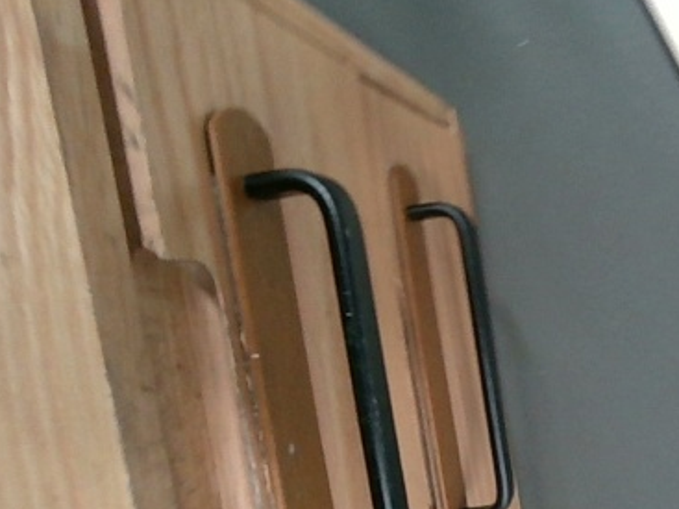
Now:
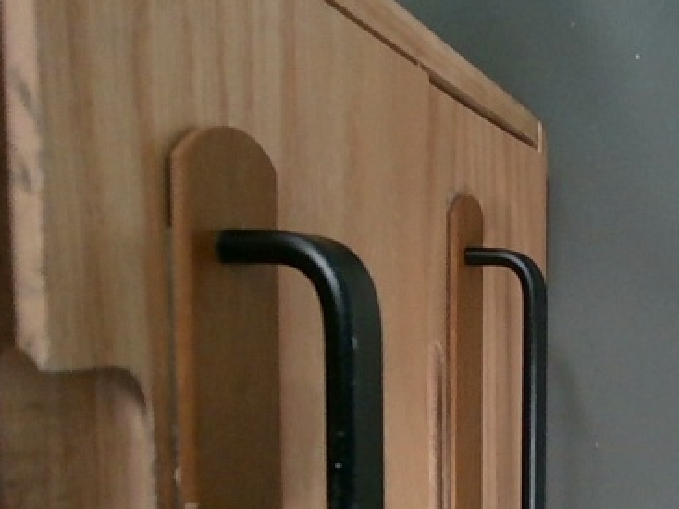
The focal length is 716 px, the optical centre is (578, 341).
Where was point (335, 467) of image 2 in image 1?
[348, 317]
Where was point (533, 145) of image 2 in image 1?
[448, 126]
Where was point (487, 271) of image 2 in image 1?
[427, 226]
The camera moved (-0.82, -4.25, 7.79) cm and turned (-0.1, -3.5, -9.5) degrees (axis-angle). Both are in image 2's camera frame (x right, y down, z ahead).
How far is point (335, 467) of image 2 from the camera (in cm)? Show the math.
Match in image 1: (348, 317)
Lens distortion: small
With the camera's turn undone = (348, 317) rotated by (0.1, 3.5, 9.5) degrees = (402, 283)
Disparity in y = 283 - 467 = -184 px
Pixels from centre = 283 - 341 = -58 px
Depth = (focal length · move down - pixels from centre · move ahead) / disparity = (716 · (-4.25) - (-58) · 7.79) / (-184) = (-3043 - (-451.82)) / (-184) = -2591.18 / (-184) = 14.1 cm
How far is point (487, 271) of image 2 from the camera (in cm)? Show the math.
Match in image 1: (427, 226)
Lens distortion: small
With the camera's turn undone = (427, 226) rotated by (0.1, 3.5, 9.5) degrees = (493, 206)
Disparity in y = 206 - 271 = -65 px
Pixels from centre = 206 - 341 = -135 px
Depth = (focal length · move down - pixels from centre · move ahead) / disparity = (716 · (-4.25) - (-135) · 7.79) / (-65) = (-3043 - (-1051.65)) / (-65) = -1991.35 / (-65) = 30.6 cm
